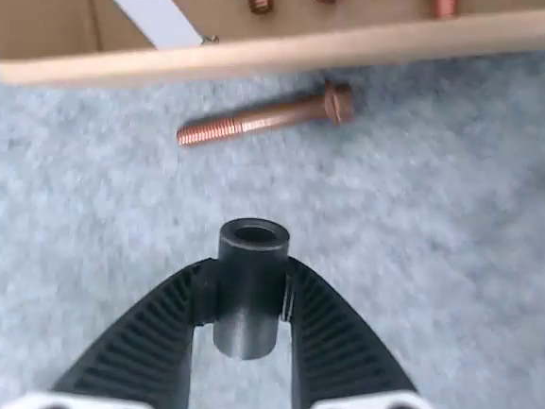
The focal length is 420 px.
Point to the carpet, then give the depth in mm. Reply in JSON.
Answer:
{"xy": [434, 212], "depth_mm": 185}

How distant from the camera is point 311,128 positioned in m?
0.182

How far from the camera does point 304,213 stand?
0.192m

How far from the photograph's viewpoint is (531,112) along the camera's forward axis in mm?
170

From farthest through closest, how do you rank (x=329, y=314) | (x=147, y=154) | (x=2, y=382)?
(x=2, y=382) → (x=147, y=154) → (x=329, y=314)

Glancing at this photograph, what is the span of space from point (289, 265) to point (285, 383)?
0.115 metres

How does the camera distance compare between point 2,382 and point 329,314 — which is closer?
point 329,314

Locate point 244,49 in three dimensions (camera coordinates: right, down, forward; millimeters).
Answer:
(-7, -41, 111)

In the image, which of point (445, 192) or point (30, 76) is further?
point (445, 192)

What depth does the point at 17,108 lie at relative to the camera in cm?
19.4

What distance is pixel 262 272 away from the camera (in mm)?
114

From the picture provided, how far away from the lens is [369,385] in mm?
83

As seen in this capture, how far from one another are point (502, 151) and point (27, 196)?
21.4 cm

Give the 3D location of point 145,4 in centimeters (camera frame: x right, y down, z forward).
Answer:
(-5.1, -8.1, 17.3)

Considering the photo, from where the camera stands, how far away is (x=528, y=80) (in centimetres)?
16.7

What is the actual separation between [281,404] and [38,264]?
0.466ft

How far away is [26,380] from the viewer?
0.234 metres

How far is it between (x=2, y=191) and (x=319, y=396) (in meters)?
0.191
